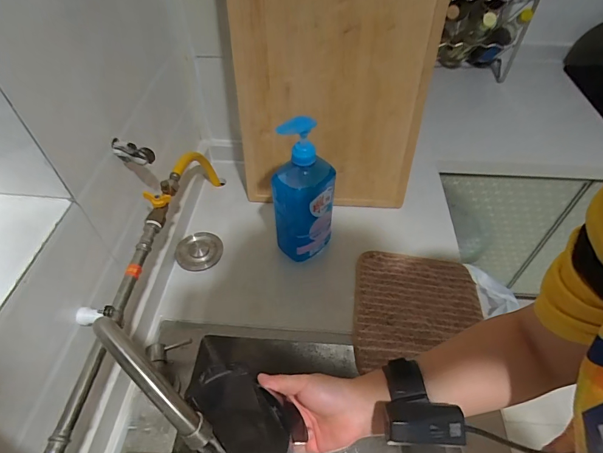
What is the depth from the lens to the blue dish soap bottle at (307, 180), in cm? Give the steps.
Edge pixels: (309, 117), (297, 262)
Real span across the line of sight ≈ 23.8 cm
Span in pixels = √((309 − 297)² + (262 − 117)²) = 145 px
Focal length ≈ 360 px
Distance from the camera = focal length × real span / span in pixels = 360 × 23.8 / 145 = 59.1 cm
